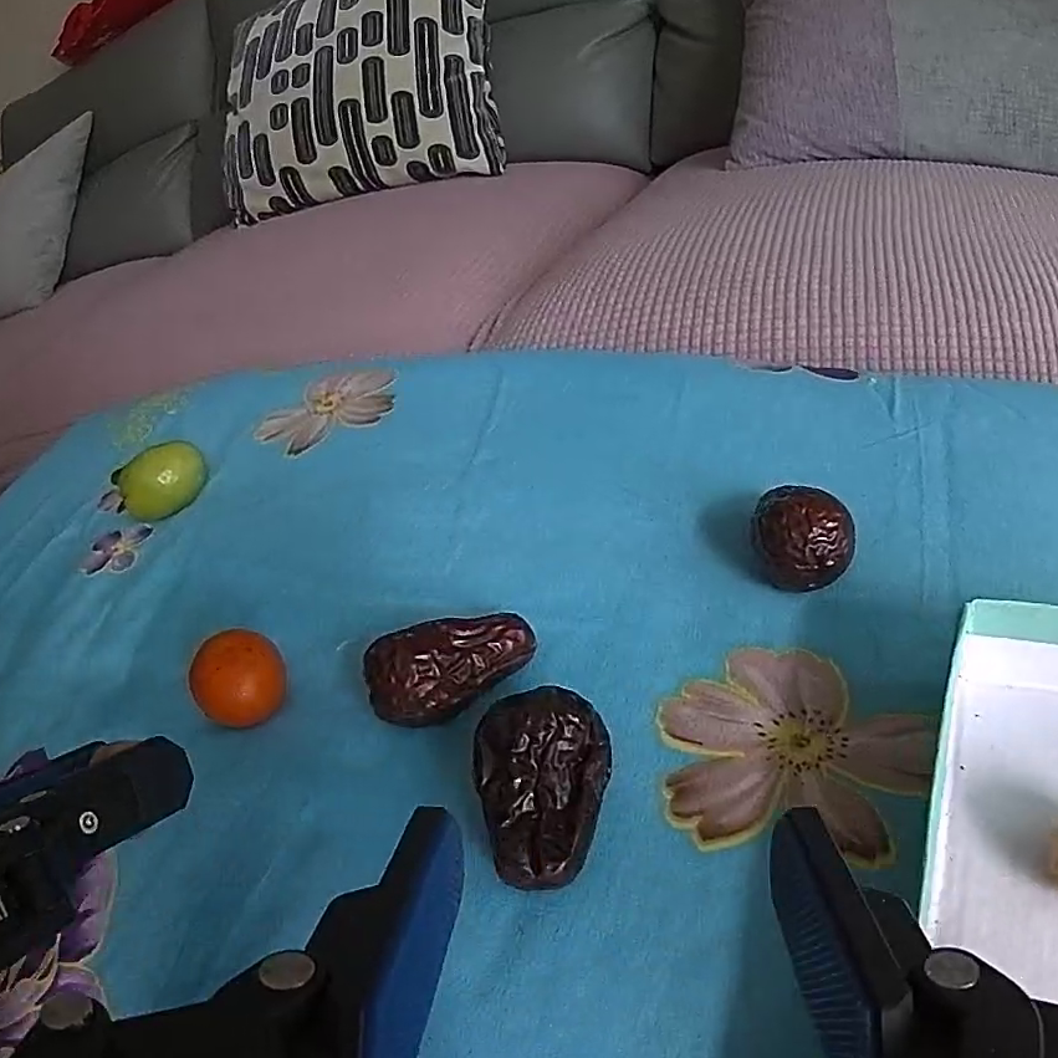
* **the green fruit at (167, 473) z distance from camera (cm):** 34
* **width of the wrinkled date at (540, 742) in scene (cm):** 3
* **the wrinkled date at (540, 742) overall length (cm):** 5
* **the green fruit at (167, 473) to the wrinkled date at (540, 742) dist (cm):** 28
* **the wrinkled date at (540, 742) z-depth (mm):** 192
